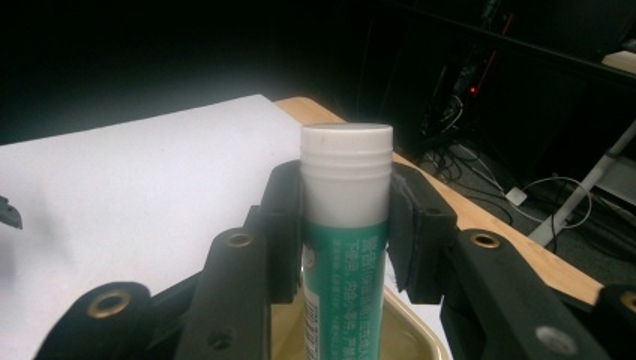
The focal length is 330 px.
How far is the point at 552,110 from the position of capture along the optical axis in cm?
131.8

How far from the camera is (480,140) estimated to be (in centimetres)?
180.0

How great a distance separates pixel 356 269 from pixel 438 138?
1801mm

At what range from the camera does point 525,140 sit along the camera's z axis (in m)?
1.48

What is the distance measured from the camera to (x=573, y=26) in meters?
1.24

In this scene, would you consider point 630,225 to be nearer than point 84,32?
No

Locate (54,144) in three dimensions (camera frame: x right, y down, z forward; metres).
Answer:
(-0.316, -0.043, 0.389)

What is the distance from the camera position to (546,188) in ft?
4.88

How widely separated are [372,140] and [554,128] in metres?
1.57

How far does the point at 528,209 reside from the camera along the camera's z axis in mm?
1527

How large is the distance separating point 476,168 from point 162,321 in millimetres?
1894

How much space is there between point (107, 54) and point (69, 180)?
359 millimetres

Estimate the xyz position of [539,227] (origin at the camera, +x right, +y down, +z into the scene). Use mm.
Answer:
(972, 204, 1412)

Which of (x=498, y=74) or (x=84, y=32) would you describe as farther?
(x=498, y=74)

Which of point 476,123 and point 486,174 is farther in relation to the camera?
point 476,123

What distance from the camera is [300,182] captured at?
95 millimetres

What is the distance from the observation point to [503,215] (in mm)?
1476

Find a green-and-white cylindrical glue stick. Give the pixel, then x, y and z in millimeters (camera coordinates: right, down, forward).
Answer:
(345, 248), at (8, 19, 92)
